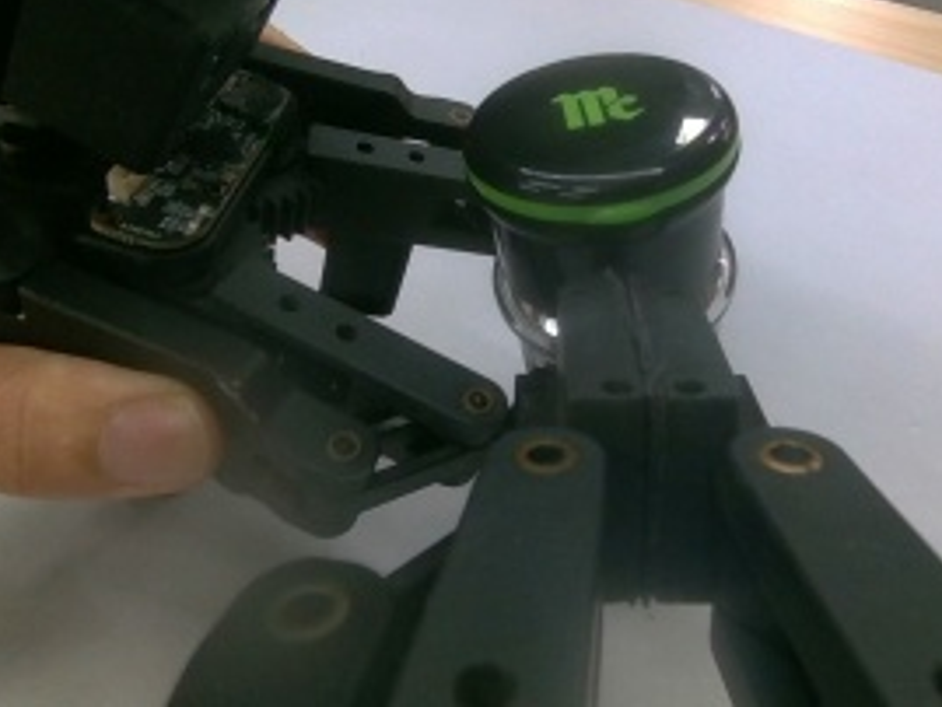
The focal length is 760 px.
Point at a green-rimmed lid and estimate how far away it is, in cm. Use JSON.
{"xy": [600, 138], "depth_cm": 10.9}
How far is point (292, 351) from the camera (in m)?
0.098
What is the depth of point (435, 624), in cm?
5.9
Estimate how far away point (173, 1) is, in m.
0.077
